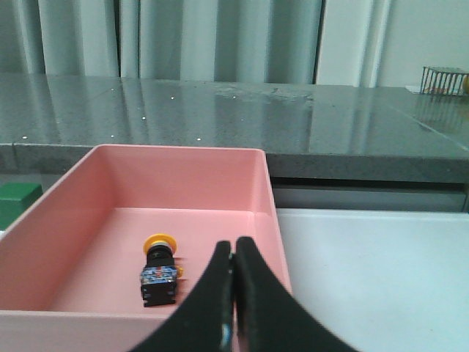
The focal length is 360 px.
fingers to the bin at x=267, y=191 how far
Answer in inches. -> Looks like 11.7 inches.
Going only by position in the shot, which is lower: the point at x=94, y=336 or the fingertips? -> The point at x=94, y=336 is lower in the shot.
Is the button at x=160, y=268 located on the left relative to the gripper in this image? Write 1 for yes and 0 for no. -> 1
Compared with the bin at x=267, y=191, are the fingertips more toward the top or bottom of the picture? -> The fingertips are closer to the bottom edge than the bin at x=267, y=191.
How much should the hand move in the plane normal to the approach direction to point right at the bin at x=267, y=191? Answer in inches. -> You'd move 1.4 inches right and 3.9 inches down.
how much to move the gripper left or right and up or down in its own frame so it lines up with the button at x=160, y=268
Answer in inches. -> Go 3.2 inches left and 6.4 inches down.
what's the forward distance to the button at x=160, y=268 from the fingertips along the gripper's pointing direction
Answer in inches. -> 8.7 inches in the pointing direction.
